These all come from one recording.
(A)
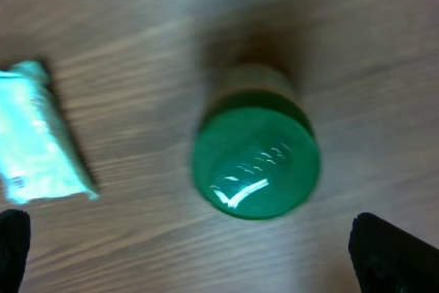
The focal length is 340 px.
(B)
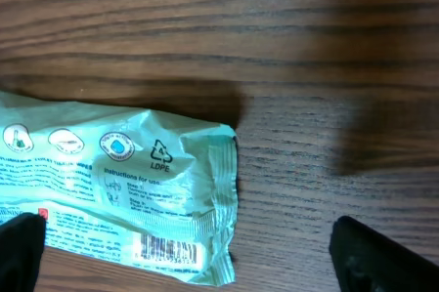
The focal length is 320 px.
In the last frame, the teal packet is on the left.
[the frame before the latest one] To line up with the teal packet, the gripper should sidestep left.
